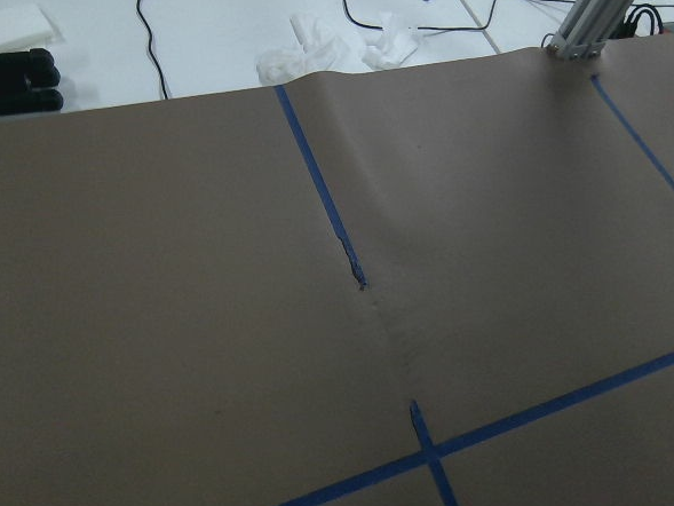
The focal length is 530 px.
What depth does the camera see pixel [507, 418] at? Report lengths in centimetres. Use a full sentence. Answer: The distance from the camera to pixel [507, 418] is 42.2 cm.
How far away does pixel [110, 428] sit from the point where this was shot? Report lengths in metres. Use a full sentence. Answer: Along the camera's viewing axis, pixel [110, 428] is 0.371 m out.
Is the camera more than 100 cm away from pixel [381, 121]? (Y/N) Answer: N
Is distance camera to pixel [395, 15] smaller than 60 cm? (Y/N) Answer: N
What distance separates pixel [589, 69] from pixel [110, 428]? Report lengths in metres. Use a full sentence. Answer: The Euclidean distance from pixel [589, 69] to pixel [110, 428] measures 0.652 m.
